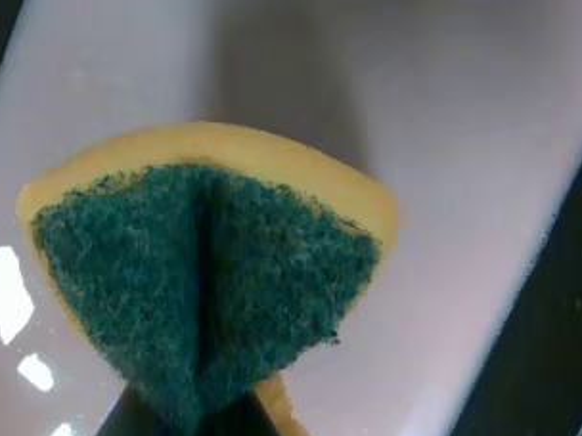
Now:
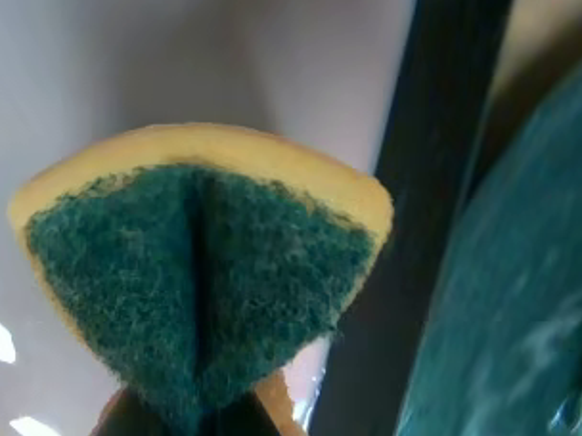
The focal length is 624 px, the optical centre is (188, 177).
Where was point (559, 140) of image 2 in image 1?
out of view
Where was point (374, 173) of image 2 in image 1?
[569, 180]
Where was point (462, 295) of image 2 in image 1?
out of view
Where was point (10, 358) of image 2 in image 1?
hidden
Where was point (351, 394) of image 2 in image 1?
[509, 403]
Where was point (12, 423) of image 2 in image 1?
hidden
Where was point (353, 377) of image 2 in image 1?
[513, 386]
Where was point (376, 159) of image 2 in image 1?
[574, 166]
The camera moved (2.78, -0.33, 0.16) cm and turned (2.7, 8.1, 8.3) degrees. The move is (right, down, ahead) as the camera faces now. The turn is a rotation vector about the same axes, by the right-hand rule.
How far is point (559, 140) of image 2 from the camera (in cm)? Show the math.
Match in image 1: out of view, so can't triangulate
Depth by eye ≈ 20.8 cm
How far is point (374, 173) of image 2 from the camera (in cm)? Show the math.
Match in image 1: (569, 180)
Lens distortion: small
Without the rotation = (569, 180) rotated by (-2.7, -8.1, -8.3) degrees = (456, 163)
Disparity in x = 456 − 374 = 82 px
Pixels from centre = 456 − 188 = 268 px
Depth = (focal length × move right − pixels from centre × move ahead) / disparity = (624 × 2.78 − 268 × 0.16) / 82 = (1734.72 − 42.88) / 82 = 1691.84 / 82 = 20.6 cm
